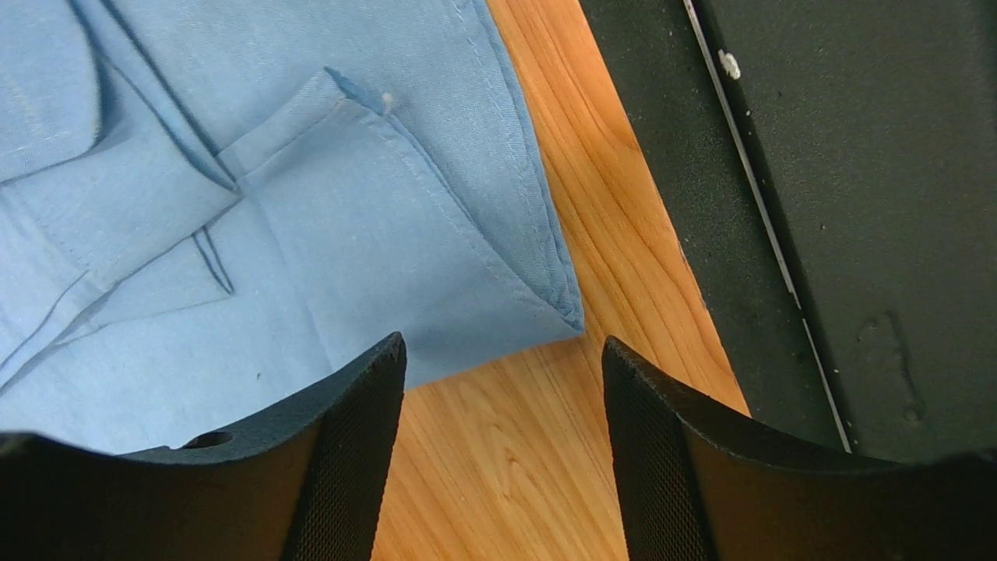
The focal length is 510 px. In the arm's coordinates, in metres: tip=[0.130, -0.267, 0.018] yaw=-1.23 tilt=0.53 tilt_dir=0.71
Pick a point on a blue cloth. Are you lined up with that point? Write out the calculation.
Blue cloth: pixel (292, 207)
Spot straight below the gripper: (511, 329)
Error right in the image ≈ -0.071 m
Error up in the image ≈ 0.036 m
Image right, in the arm's axes = (cos(yaw), sin(yaw)) = (cos(-1.23), sin(-1.23)) = (0.334, -0.942)
Image up, in the arm's axes = (-sin(yaw), cos(yaw)) = (0.942, 0.334)
Move = error right × image right + error up × image up = -0.071 × (0.334, -0.942) + 0.036 × (0.942, 0.334) = (0.010, 0.079) m
Target = tip + move = (0.130, -0.267) + (0.010, 0.079) = (0.140, -0.188) m
Distance to move = √(0.010² + 0.079²) = 0.080 m
Lined up (within 0.02 m)? 0.080 ≥ 0.02, so no
